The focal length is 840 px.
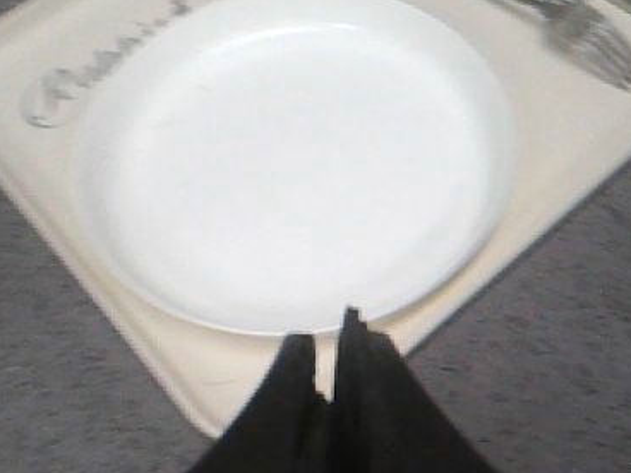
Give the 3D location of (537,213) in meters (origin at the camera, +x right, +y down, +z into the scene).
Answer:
(0.090, -0.009, 0.338)

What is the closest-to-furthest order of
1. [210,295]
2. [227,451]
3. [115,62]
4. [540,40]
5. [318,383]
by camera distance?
[227,451]
[318,383]
[210,295]
[540,40]
[115,62]

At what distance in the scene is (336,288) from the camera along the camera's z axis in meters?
0.329

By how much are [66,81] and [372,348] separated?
1.111 feet

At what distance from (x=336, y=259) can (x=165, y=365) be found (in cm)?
7.7

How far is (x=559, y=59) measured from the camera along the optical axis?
1.250 ft

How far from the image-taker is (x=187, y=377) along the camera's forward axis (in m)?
0.318

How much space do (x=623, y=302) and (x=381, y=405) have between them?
0.247 m

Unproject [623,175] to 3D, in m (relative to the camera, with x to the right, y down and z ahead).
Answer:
(0.128, -0.025, 0.346)

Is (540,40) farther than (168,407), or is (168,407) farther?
(540,40)

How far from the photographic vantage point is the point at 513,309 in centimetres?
32.0

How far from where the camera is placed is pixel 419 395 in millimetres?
98

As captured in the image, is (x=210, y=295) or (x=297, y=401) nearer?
(x=297, y=401)

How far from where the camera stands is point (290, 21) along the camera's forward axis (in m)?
0.404

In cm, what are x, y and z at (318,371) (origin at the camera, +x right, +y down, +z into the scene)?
(0.1, 4.9, 30.8)

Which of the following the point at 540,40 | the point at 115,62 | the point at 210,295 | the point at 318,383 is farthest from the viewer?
the point at 115,62

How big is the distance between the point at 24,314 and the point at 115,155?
3.08 inches

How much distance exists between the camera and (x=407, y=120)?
0.369 meters

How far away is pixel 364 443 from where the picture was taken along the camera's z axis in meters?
0.091

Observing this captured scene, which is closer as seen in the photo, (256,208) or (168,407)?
(168,407)

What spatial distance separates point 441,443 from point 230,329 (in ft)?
0.756

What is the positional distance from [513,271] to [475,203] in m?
0.031

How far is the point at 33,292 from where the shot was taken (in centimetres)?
35.0
